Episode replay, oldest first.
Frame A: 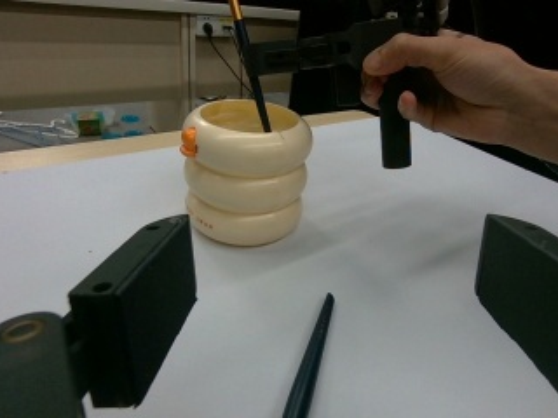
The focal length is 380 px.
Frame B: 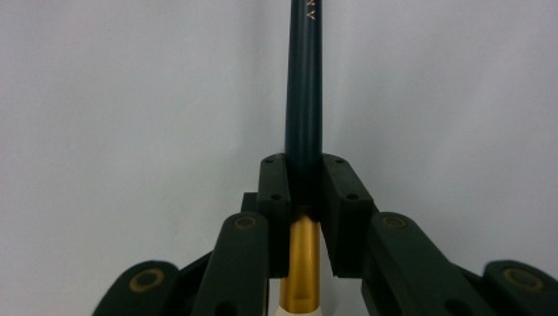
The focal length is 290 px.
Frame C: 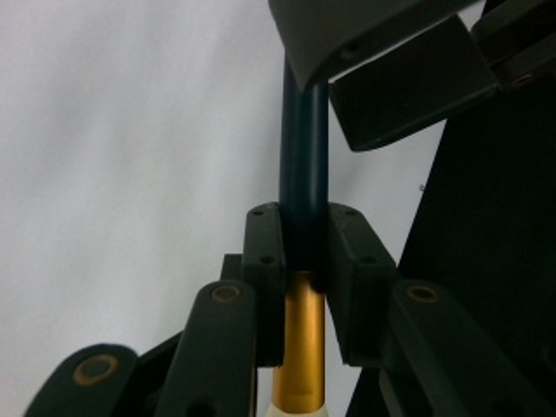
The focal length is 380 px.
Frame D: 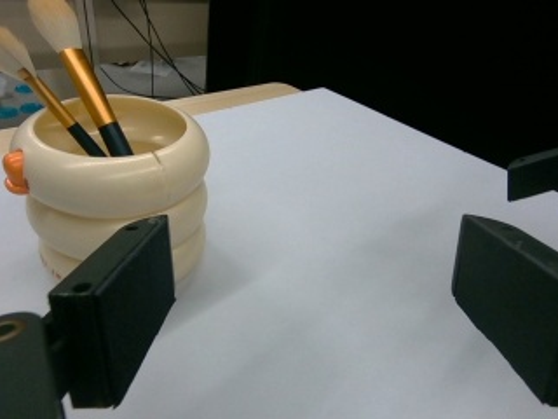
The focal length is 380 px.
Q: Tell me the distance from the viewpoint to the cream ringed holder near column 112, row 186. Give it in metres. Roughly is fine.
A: 0.18
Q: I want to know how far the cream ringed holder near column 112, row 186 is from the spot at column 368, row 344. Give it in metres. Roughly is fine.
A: 0.18
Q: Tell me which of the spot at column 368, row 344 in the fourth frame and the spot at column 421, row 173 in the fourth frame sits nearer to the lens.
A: spot at column 368, row 344 in the fourth frame
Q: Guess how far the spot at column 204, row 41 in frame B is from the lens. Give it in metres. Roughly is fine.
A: 0.11
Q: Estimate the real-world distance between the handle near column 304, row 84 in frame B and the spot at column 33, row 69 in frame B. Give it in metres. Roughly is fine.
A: 0.11
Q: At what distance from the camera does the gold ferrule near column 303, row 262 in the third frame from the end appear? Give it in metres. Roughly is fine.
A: 0.10
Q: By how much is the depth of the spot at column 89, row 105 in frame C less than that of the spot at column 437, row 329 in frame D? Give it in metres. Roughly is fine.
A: 0.11
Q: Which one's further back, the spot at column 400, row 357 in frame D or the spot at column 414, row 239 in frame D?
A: spot at column 414, row 239 in frame D
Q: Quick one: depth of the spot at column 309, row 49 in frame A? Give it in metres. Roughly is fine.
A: 0.27
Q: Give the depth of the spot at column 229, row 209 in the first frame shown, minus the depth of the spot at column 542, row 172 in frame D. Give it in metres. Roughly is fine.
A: 0.09
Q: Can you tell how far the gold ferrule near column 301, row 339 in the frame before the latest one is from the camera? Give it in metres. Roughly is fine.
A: 0.10
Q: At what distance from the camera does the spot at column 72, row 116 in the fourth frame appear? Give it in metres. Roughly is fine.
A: 0.23
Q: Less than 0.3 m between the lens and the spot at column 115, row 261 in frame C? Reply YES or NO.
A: YES.
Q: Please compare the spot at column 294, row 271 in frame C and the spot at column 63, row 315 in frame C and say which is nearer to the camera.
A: spot at column 294, row 271 in frame C
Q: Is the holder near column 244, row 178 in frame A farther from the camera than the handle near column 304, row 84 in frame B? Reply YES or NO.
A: YES.
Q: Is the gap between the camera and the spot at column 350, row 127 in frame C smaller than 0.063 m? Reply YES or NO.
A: NO.
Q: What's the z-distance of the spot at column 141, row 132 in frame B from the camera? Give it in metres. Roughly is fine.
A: 0.12
